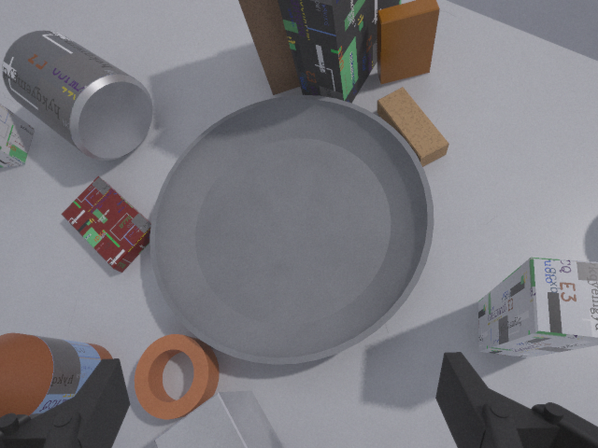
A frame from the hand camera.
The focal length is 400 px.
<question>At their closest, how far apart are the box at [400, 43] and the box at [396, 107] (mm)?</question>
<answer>~19 millimetres</answer>
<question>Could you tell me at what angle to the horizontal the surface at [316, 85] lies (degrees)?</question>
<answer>~90°</answer>
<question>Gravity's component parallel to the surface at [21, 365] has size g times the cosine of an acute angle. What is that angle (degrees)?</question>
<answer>~30°</answer>
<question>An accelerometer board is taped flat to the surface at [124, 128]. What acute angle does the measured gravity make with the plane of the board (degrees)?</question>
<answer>~0°</answer>
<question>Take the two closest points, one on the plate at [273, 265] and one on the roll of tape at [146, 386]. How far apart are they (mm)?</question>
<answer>~7 millimetres</answer>
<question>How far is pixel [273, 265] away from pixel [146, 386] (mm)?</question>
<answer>~114 millimetres</answer>
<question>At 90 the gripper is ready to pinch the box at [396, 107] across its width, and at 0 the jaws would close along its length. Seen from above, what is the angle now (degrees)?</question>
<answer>~66°</answer>
